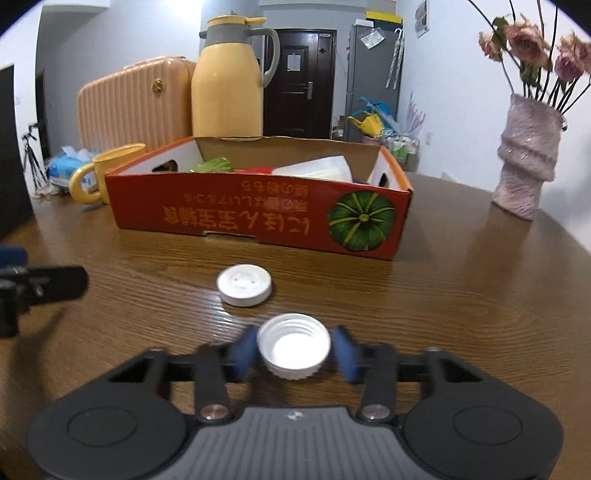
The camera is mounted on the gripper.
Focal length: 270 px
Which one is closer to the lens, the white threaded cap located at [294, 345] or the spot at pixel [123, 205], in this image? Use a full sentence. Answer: Depth-wise, of the white threaded cap located at [294, 345] and the spot at pixel [123, 205], the nearer is the white threaded cap located at [294, 345].
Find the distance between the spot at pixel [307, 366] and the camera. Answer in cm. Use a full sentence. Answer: The distance between the lens and the spot at pixel [307, 366] is 13.3 cm.
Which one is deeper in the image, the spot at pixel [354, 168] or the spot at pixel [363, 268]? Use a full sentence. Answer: Of the spot at pixel [363, 268] and the spot at pixel [354, 168], the camera is farther from the spot at pixel [354, 168].
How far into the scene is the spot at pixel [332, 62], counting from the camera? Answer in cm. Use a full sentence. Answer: In this image, the depth of the spot at pixel [332, 62] is roughly 342.2 cm.
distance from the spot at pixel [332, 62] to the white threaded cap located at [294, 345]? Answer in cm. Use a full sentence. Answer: The direct distance between the spot at pixel [332, 62] and the white threaded cap located at [294, 345] works out to 466.1 cm.
